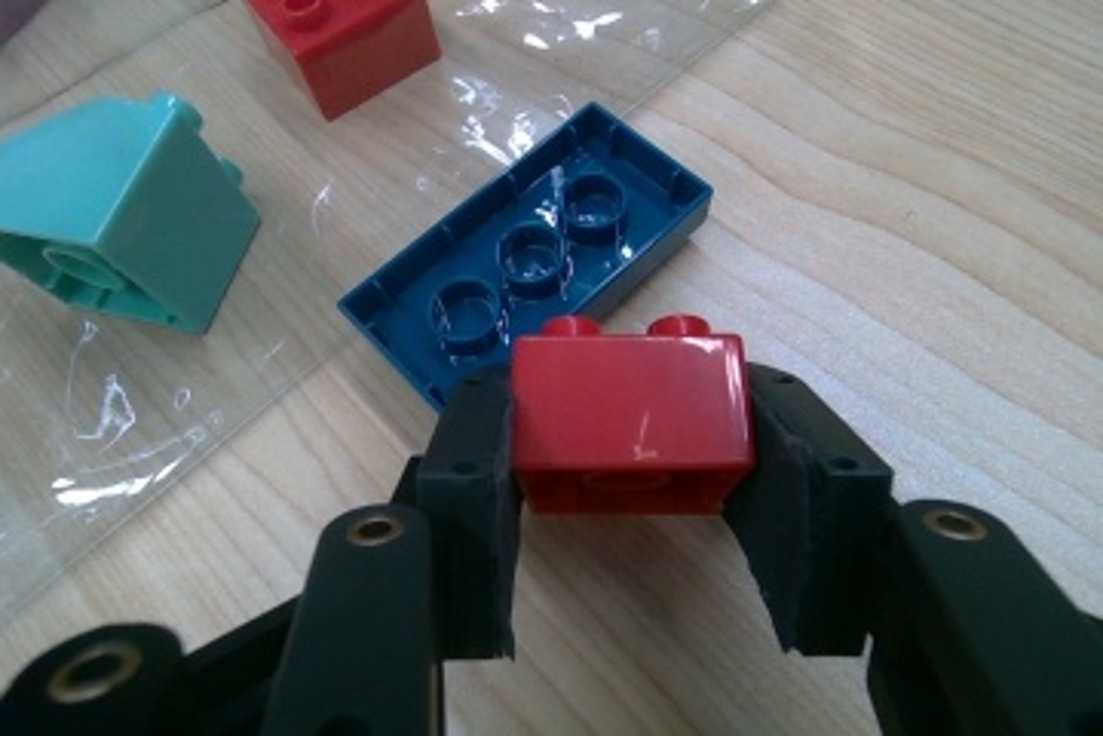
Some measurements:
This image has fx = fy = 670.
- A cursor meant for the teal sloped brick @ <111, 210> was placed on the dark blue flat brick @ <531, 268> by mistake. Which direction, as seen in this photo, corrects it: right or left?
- left
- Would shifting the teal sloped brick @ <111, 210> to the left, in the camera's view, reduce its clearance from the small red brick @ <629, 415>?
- no
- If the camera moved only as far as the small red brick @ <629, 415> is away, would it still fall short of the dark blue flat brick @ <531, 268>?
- yes
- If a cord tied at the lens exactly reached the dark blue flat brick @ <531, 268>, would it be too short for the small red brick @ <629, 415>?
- no
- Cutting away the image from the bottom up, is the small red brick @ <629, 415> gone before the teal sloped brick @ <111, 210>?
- yes
